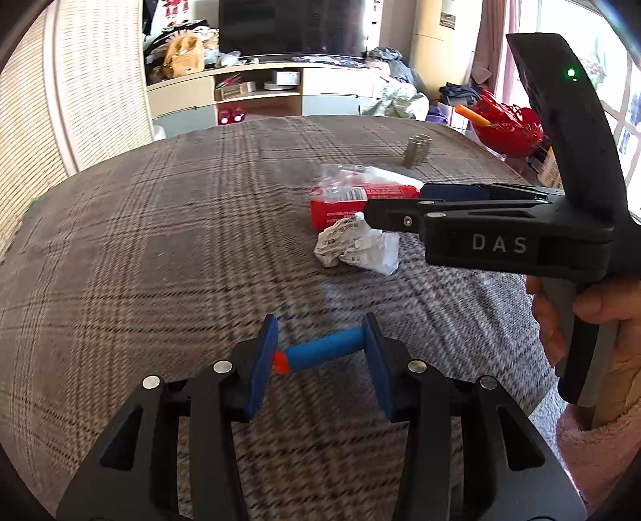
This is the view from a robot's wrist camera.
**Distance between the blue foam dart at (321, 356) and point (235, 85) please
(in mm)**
1518 mm

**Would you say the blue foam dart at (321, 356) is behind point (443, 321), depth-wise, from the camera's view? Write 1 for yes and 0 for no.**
0

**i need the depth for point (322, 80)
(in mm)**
1144 mm

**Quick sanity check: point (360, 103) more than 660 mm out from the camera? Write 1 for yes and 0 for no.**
1

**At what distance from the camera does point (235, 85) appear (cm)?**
109.6 cm

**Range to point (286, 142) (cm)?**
31.6 cm

